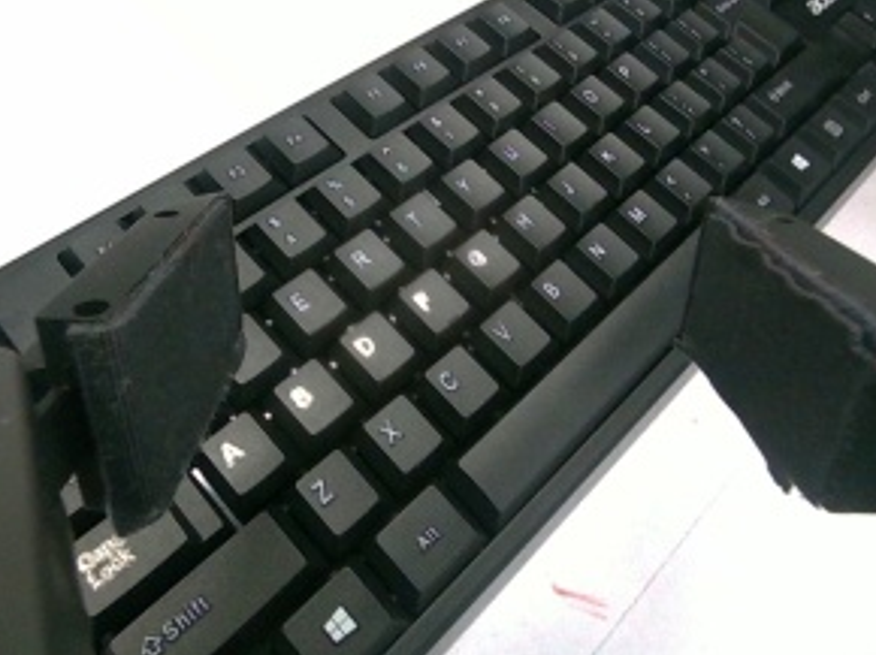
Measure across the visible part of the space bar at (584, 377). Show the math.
True size ~ 1.6 cm
Edges: (566, 359), (613, 406)
Apparent size = sqrt((613 - 566)**2 + (406 - 359)**2) = 66 px
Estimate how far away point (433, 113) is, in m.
0.189
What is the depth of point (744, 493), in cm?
16.7
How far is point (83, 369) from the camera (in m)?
0.073
